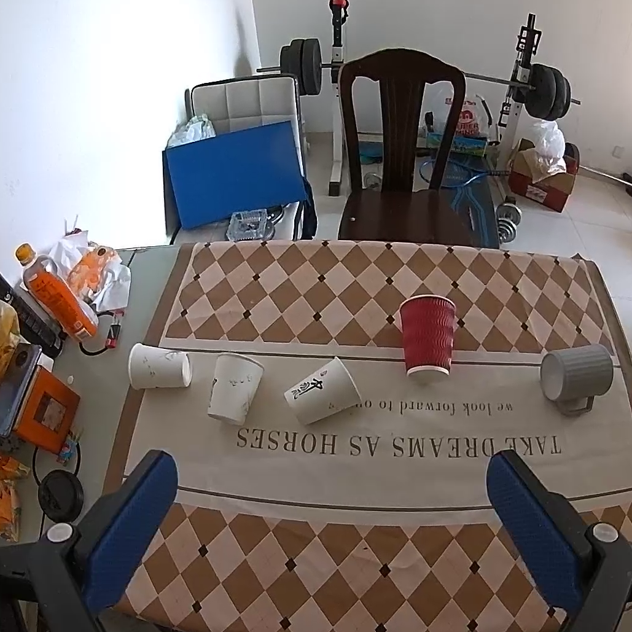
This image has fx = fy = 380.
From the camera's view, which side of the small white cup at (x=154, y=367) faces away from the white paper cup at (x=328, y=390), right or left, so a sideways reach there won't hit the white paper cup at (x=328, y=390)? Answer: Left
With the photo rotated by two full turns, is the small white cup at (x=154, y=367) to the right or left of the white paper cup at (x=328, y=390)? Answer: Left
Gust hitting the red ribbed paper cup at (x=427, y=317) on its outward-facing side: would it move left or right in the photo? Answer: Left
